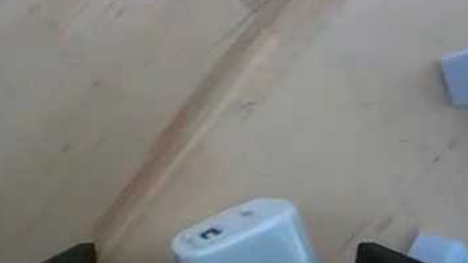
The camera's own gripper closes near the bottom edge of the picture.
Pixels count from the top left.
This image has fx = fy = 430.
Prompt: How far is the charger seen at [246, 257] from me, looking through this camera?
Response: 89 mm.

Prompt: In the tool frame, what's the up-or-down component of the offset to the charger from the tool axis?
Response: Up 11 mm.

